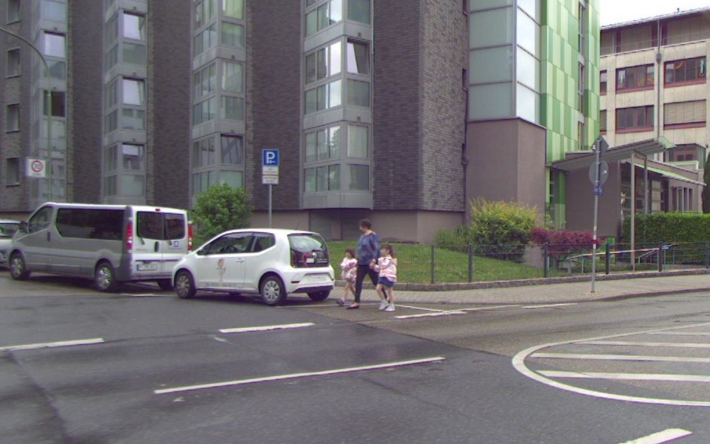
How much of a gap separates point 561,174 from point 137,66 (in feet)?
60.0

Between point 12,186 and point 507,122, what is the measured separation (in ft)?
82.9

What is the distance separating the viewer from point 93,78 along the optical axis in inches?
1156

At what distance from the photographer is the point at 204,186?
20.7 meters

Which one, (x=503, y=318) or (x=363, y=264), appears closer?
(x=503, y=318)

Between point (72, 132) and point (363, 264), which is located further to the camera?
point (72, 132)

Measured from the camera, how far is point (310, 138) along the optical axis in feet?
70.4

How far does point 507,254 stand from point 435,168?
4129 millimetres

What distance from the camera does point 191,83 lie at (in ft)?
84.6

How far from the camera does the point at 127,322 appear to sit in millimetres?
9547

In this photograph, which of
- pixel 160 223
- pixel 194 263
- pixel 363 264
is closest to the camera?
pixel 363 264

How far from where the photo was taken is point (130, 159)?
1189 inches

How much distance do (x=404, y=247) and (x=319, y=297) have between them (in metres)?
5.09

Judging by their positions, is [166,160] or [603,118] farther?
[603,118]

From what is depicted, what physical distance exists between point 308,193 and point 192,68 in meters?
7.70

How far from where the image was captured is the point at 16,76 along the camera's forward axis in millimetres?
33098

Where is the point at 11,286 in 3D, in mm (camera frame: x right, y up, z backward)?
(-7334, -1334, -14432)

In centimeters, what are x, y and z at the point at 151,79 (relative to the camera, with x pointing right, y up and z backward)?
(-834, 569, -2689)

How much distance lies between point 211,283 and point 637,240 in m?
17.7

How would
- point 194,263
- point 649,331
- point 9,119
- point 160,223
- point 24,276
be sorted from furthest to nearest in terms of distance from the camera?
point 9,119 > point 24,276 > point 160,223 > point 194,263 > point 649,331

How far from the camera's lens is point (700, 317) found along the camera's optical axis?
30.1 ft

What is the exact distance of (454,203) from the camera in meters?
21.8

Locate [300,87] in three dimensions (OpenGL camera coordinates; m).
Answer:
(-1.90, 4.59, -22.38)
